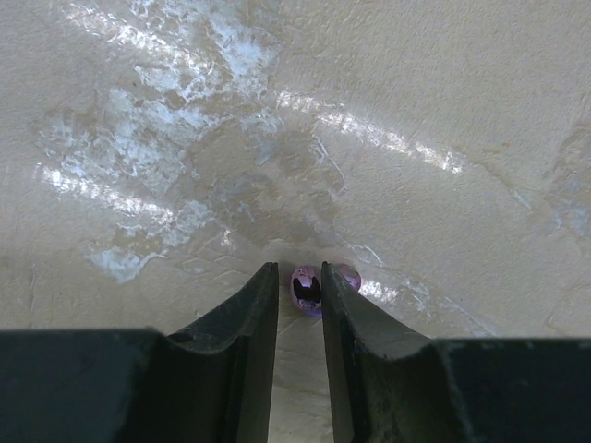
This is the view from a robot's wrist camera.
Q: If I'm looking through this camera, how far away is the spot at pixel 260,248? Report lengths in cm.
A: around 15.6 cm
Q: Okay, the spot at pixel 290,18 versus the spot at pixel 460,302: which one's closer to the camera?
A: the spot at pixel 290,18
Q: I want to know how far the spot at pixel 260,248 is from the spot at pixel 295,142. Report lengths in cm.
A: around 4.7 cm
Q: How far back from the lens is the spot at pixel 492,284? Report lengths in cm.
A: around 16.4 cm
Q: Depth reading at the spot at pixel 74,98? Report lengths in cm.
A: around 14.0 cm
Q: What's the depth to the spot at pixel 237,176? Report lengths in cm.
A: around 14.9 cm
